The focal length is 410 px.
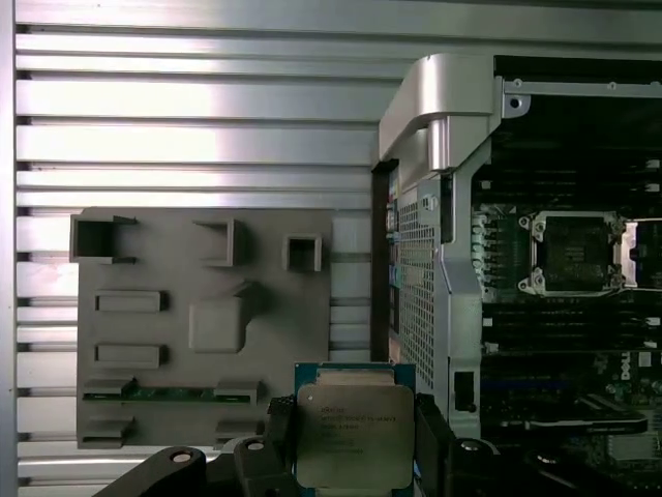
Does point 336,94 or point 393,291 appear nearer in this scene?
point 393,291

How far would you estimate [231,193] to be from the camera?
366mm

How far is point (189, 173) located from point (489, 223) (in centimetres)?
26.7

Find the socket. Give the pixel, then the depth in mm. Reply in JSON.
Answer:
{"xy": [572, 255], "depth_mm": 359}

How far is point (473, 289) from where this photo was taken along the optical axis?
0.20 m

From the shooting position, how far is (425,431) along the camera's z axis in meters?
0.14

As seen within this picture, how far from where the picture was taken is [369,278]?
1.219 feet

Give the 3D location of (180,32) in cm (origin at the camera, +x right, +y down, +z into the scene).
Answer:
(-13.2, -19.6, 36.2)

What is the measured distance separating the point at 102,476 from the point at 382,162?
365 mm

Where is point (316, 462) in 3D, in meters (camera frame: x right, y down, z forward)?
(-0.005, 0.076, 0.149)

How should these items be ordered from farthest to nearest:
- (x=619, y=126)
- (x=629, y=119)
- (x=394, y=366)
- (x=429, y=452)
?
(x=619, y=126), (x=629, y=119), (x=394, y=366), (x=429, y=452)

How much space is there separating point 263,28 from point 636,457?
1.672ft

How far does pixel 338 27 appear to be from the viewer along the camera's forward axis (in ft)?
1.21

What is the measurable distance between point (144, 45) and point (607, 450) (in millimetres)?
549

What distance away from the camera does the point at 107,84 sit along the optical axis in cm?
36.0

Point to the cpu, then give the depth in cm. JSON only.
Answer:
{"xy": [352, 434], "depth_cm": 14.8}

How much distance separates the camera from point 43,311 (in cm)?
35.9

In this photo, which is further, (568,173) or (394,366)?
(568,173)

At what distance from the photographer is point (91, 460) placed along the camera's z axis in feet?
1.19
